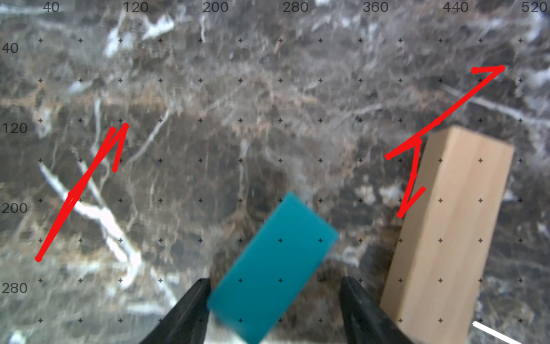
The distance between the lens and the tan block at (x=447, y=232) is 8.6 centimetres.
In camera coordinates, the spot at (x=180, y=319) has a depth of 6.8 centimetres.
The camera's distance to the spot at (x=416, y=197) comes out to 9.6 centimetres.
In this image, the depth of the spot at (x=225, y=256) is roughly 10.1 centimetres.
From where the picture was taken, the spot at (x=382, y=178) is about 10.2 centimetres away.
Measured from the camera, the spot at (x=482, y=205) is 8.6 centimetres away.
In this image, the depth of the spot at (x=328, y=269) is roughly 9.9 centimetres.
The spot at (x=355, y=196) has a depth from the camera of 10.2 centimetres.
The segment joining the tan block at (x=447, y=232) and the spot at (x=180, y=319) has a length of 11.4 centimetres.
